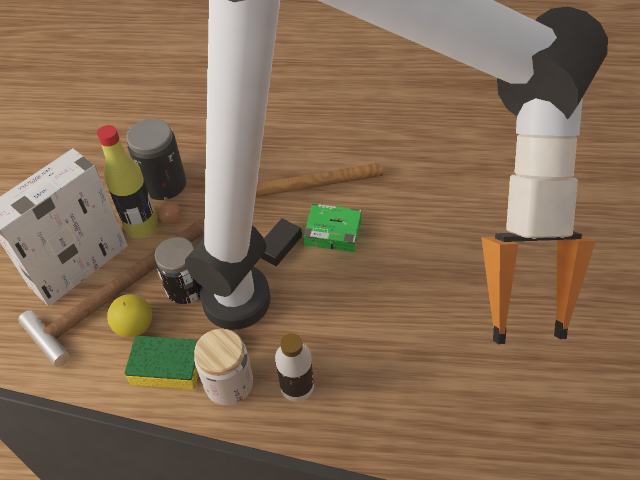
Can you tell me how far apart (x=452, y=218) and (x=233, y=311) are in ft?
1.395

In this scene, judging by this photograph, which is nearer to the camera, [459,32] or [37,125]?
[459,32]

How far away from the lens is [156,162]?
1.235m

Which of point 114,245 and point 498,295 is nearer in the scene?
point 498,295

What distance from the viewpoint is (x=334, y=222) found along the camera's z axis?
123.7 centimetres

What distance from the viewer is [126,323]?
1.099m

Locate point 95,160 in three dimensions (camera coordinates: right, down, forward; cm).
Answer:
(-43.5, -15.4, 138.7)

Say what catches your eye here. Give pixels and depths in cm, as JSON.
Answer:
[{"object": "jar", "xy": [157, 158], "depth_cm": 122.9}, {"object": "block", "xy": [281, 241], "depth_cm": 121.9}]

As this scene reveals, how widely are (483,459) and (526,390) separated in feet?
0.426

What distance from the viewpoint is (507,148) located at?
1369mm

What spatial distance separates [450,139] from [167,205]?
1.816ft

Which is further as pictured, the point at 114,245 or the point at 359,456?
the point at 114,245

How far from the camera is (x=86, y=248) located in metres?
1.179

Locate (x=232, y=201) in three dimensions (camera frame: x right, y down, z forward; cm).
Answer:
(-10.9, -4.8, 89.6)

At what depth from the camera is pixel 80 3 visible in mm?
1706

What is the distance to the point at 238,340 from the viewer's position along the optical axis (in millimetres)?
1010

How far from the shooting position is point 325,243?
1.227 metres

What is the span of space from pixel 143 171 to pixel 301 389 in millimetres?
490
